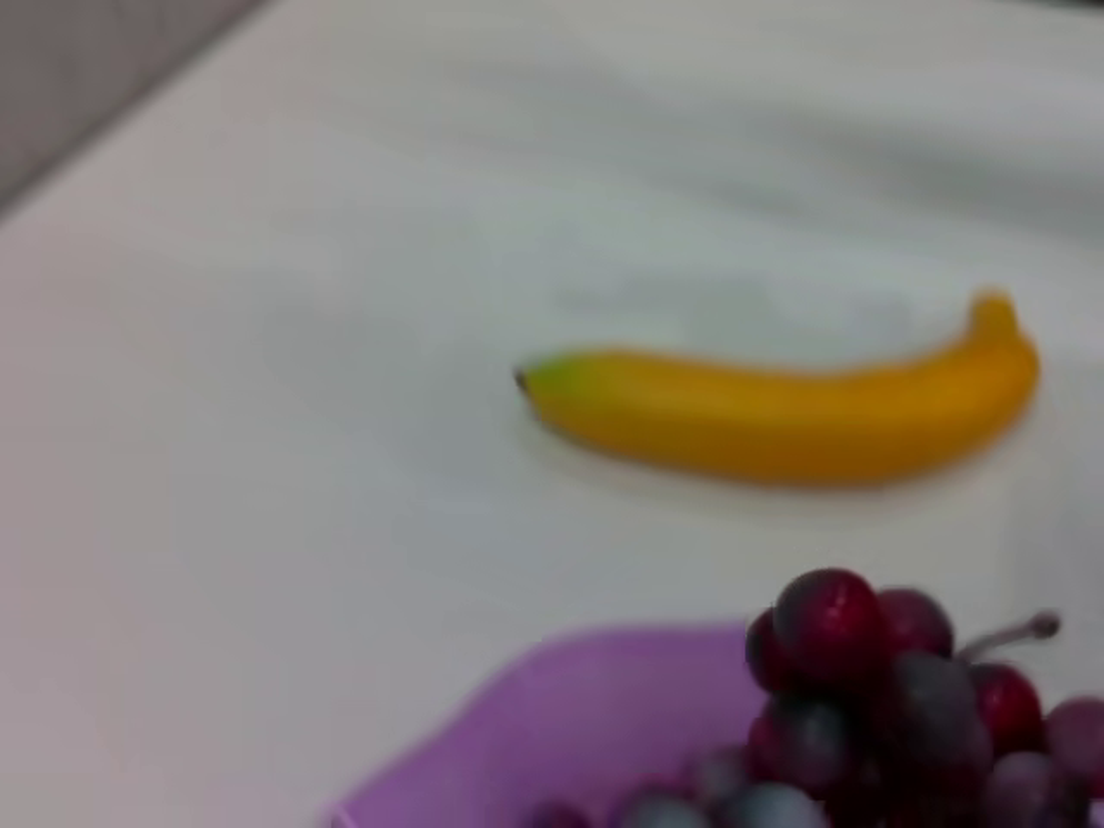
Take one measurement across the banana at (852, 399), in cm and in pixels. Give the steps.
Real size ≈ 18.1 cm
Edge pixels: (574, 440), (1039, 373)
Size in the image = sqrt((1039 - 574)^2 + (440 - 373)^2) = 470 px
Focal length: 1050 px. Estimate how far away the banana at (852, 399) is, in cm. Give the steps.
Distance = focal length * real size / size in the image = 1050 * 18.1 / 470 = 40.4 cm
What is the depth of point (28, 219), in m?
0.535
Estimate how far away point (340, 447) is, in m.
0.428
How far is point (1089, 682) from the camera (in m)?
0.349
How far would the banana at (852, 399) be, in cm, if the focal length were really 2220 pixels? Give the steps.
Distance = focal length * real size / size in the image = 2220 * 18.1 / 470 = 85.5 cm
